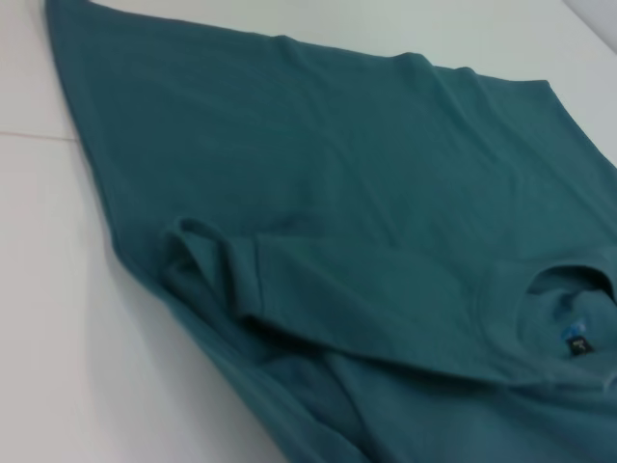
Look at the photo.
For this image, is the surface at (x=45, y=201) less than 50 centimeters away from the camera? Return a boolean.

true

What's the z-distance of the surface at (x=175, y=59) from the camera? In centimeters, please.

40.9 centimeters

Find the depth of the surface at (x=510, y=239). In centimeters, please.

44.0 centimeters

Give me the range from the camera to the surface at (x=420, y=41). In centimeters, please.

63.3 centimeters

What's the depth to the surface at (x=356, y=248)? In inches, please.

14.1 inches

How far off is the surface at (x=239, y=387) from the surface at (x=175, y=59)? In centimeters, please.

24.8 centimeters

